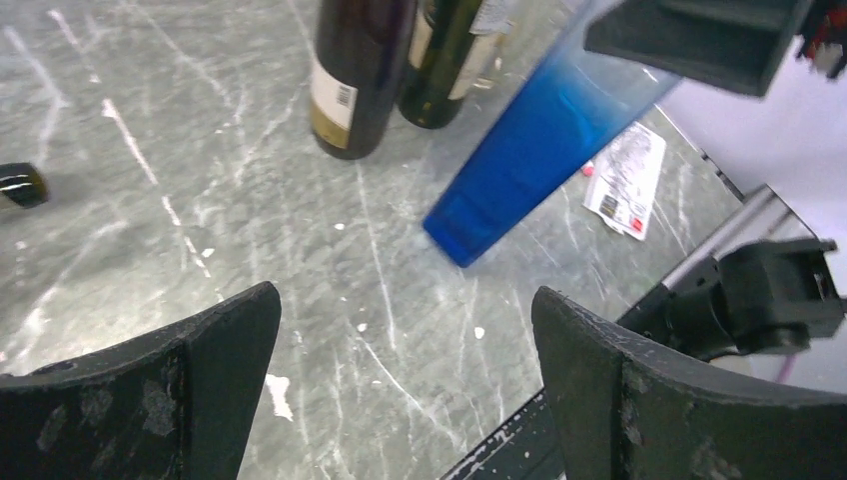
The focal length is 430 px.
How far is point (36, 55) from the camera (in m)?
0.382
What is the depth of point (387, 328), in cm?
37.0
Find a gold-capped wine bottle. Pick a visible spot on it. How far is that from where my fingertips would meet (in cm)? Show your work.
Where the fingertips would meet: pixel (404, 293), depth ≈ 14.9 cm
Gold-capped wine bottle: pixel (363, 37), depth ≈ 29.9 cm
Ahead = object depth - fingertip depth = 29.9 - 14.9 = 15.0 cm
Right of the fingertips ≈ -3.5 cm
Down from the fingertips ≈ -16.0 cm
Total distance = sqrt(ahead^2 + right^2 + down^2) = sqrt(15.0^2 + (-3.5)^2 + (-16.0)^2) = 22.2 cm
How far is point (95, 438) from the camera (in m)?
0.062
